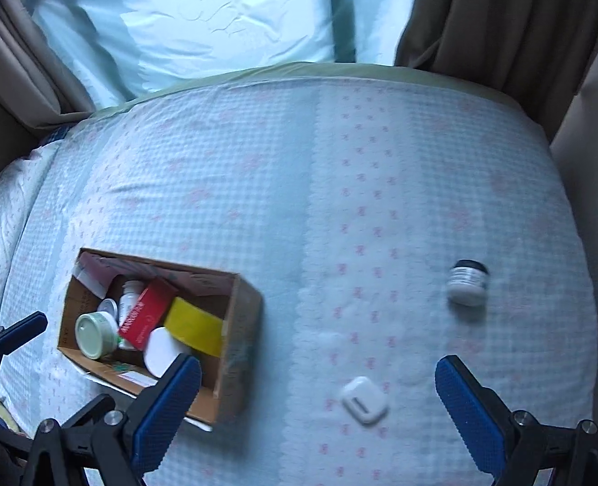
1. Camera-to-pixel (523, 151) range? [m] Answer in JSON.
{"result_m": 0.420}
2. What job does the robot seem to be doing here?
It seems to be moving small items between the bed and the cardboard box.
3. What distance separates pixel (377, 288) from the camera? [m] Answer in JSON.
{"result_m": 0.365}
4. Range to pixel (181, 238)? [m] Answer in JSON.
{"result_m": 0.448}
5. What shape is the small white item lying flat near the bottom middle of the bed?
It is roughly square with rounded corners.
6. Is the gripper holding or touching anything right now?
No, the blue-padded gripper fingers on the right look open and empty.
